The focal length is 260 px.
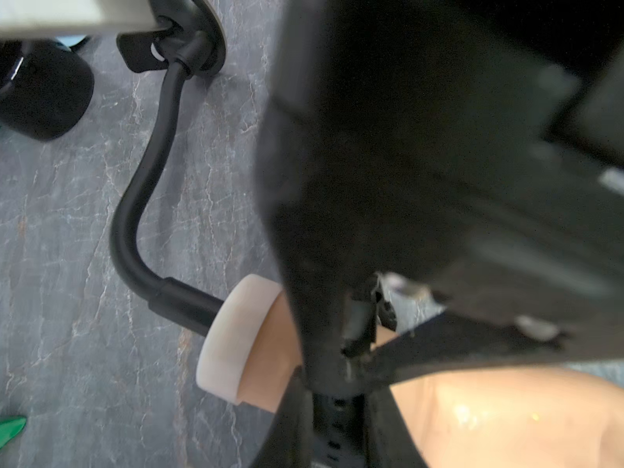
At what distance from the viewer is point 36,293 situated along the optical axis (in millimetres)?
243

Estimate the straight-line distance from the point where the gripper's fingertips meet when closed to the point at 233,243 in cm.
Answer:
12.6

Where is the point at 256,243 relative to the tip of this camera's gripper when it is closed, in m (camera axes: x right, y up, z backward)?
(-0.045, 0.043, -0.095)

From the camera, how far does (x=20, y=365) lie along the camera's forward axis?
0.231 meters

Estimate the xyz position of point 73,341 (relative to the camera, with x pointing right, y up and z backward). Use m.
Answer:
(-0.186, -0.079, -0.221)

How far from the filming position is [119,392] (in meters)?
0.199

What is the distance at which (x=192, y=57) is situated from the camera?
202mm

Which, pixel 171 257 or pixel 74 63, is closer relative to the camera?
pixel 171 257

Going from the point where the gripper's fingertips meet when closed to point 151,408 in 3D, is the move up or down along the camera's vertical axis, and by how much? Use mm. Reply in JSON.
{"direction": "down", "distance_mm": 62}

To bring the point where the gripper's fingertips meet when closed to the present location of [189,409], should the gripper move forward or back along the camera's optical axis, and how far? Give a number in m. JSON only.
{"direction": "forward", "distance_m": 0.085}

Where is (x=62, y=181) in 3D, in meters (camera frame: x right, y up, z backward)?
(-0.233, 0.046, -0.264)

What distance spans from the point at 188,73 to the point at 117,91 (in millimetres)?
116

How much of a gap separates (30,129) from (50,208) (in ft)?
0.246

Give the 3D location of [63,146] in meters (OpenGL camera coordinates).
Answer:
(-0.242, 0.081, -0.274)

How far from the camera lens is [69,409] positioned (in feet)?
0.684

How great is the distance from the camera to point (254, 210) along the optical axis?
0.196 metres

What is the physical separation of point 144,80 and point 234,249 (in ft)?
0.630

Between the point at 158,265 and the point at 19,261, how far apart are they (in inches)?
6.03

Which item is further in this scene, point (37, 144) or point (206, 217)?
point (37, 144)

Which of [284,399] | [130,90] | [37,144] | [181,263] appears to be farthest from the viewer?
[37,144]

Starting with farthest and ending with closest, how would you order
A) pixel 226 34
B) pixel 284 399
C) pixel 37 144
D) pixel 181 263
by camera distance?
1. pixel 37 144
2. pixel 226 34
3. pixel 181 263
4. pixel 284 399

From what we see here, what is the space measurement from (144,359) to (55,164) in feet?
0.686

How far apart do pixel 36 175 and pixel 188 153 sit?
0.174 metres

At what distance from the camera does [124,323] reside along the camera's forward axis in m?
0.210

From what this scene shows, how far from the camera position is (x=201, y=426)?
0.176 m

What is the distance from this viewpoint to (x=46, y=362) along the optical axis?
22.4 centimetres
